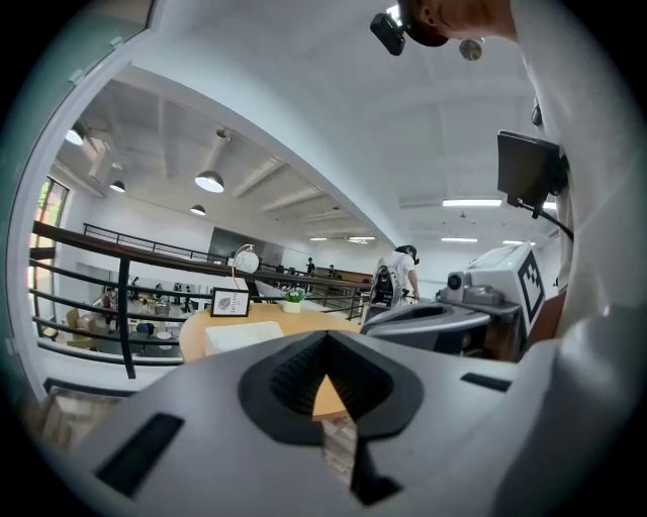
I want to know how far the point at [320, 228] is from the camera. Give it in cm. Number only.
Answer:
632.8
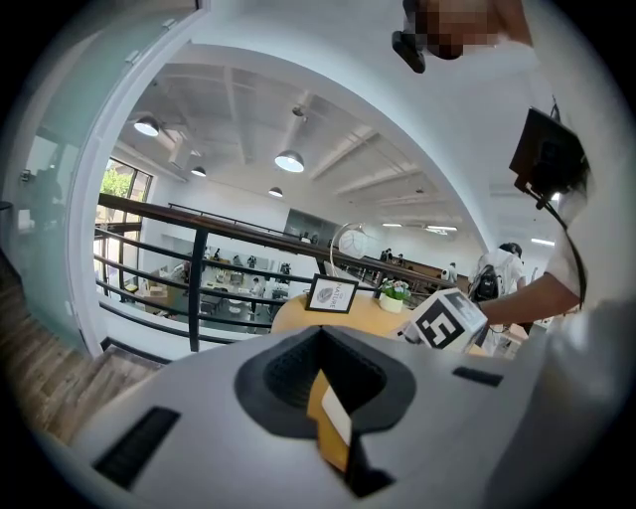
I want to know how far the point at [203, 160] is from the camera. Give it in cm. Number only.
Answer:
373.0
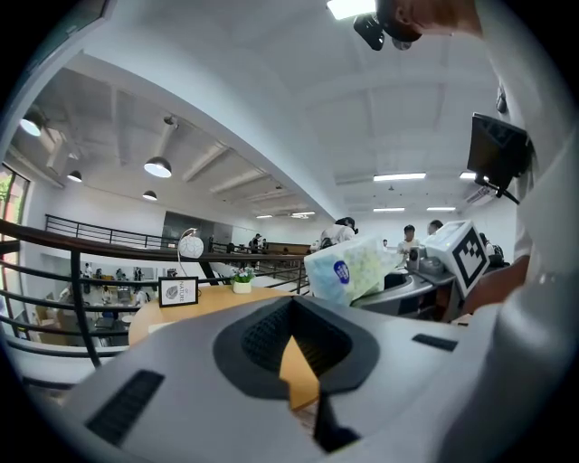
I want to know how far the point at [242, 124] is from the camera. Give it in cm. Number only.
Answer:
115.0
